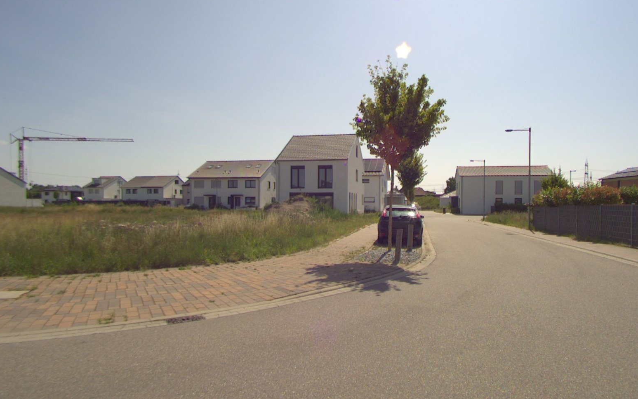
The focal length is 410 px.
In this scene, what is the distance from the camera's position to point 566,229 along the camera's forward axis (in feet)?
68.4

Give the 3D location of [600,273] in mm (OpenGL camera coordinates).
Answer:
(6189, -1559, -8856)

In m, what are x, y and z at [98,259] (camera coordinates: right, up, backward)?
(-4.82, -1.27, -9.04)

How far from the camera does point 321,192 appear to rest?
4386cm

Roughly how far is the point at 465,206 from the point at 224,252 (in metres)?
60.8

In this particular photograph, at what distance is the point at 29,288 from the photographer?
7407 millimetres

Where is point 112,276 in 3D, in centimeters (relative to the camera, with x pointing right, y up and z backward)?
(-418, -151, -837)

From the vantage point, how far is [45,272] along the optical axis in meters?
8.55

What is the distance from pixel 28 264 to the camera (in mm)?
8680

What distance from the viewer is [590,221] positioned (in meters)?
18.1

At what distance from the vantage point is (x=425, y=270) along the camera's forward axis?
9775mm

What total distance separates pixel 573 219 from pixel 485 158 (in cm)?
2576

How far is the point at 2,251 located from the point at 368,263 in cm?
814

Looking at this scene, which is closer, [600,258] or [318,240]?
[600,258]

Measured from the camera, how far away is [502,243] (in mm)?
15955

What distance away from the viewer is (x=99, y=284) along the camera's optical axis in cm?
779

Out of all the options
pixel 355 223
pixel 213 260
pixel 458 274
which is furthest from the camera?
pixel 355 223

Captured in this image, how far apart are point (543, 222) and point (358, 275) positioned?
20526 mm

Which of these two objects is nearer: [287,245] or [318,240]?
[287,245]

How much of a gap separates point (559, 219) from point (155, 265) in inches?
828

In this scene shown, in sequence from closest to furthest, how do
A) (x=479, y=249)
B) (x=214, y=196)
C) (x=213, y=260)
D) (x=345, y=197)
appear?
(x=213, y=260) → (x=479, y=249) → (x=345, y=197) → (x=214, y=196)

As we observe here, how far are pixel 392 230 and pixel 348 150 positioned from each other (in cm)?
3254

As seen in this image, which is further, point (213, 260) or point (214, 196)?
point (214, 196)
